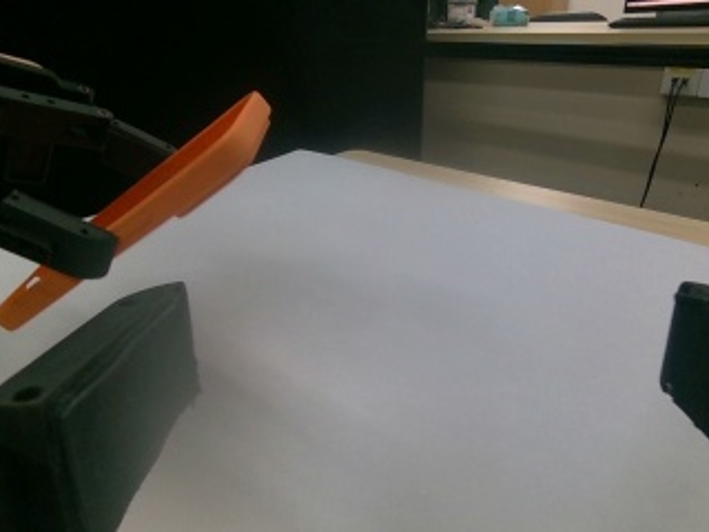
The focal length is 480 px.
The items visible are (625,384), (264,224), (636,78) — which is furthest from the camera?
(636,78)

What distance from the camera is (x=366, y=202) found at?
482mm

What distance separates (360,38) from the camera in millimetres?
1362

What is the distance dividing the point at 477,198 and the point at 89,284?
1.134ft

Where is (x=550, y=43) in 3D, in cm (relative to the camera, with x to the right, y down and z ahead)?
(43.9, -49.9, 104.7)

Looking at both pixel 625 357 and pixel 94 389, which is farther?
pixel 625 357

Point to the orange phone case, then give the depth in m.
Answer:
(169, 189), 0.186 m

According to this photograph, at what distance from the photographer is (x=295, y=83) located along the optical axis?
1.27 meters

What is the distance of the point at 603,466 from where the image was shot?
0.657ft

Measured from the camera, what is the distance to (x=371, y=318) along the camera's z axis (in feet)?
1.02

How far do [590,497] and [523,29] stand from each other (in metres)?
1.65

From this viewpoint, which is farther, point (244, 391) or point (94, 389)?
point (244, 391)

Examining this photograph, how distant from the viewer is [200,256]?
16.31 inches

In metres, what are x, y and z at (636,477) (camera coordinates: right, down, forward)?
(0.118, 0.089, 0.194)

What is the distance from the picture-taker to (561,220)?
407 millimetres

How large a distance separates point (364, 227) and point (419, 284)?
0.11 metres

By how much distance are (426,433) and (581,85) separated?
1.42 metres

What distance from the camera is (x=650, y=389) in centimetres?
23.4
